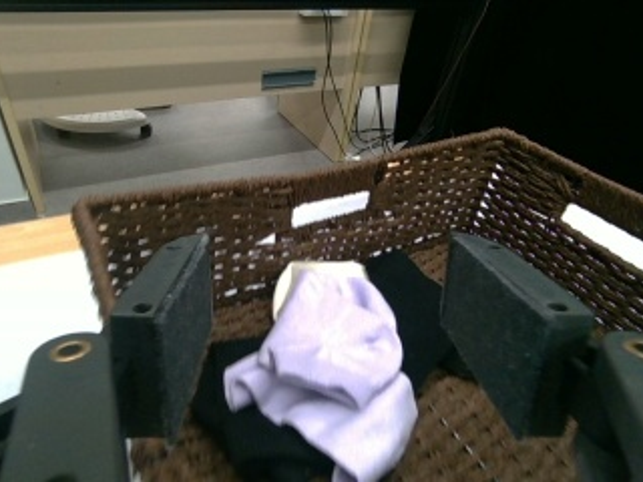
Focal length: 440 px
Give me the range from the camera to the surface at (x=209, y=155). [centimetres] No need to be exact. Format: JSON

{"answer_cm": 180}

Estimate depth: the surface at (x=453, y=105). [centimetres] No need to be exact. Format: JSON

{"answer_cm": 159}

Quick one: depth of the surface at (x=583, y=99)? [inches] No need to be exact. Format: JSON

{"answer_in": 52}

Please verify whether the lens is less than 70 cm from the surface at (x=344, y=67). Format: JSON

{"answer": false}

